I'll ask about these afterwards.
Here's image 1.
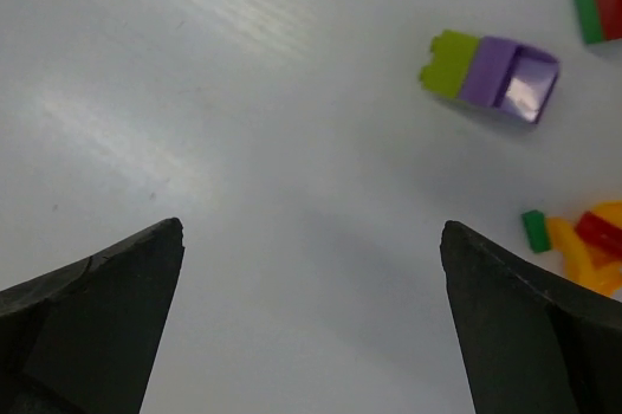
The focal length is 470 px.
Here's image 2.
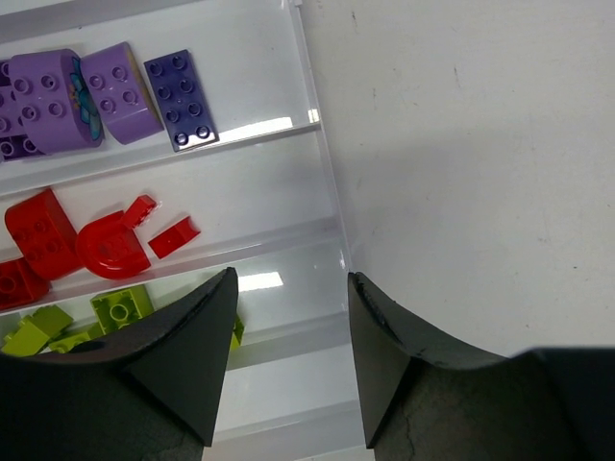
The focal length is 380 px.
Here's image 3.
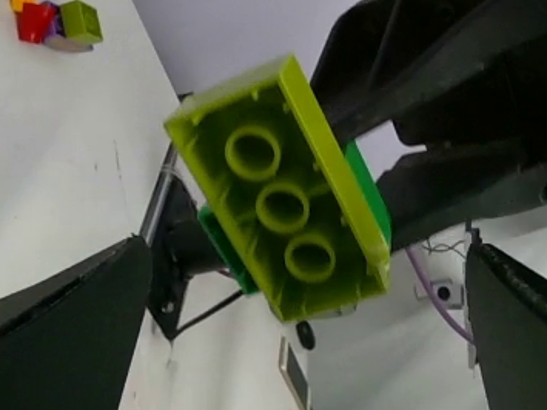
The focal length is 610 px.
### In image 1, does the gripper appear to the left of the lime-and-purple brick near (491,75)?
yes

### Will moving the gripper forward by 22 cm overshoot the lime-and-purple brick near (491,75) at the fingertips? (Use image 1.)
yes

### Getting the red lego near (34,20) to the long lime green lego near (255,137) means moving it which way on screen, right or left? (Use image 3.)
right

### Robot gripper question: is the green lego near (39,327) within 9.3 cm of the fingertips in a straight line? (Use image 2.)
no

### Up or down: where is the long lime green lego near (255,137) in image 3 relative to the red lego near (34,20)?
down

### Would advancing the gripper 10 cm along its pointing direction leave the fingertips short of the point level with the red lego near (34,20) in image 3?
yes

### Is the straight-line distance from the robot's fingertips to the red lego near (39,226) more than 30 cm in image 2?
no

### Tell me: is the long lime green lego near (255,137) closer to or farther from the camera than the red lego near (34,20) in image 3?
closer

